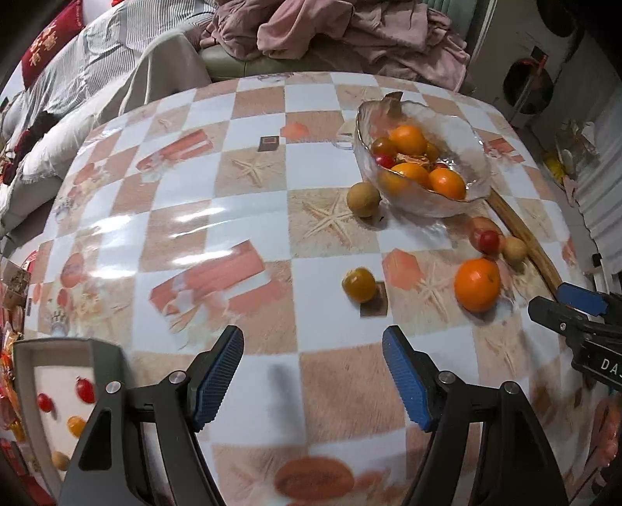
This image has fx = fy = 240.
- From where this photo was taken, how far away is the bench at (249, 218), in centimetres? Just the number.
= 18.0
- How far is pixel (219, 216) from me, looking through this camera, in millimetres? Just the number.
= 180
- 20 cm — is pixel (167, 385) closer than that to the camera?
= yes
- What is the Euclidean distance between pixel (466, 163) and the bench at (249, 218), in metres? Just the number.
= 0.207
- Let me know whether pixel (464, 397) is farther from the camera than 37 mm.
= yes
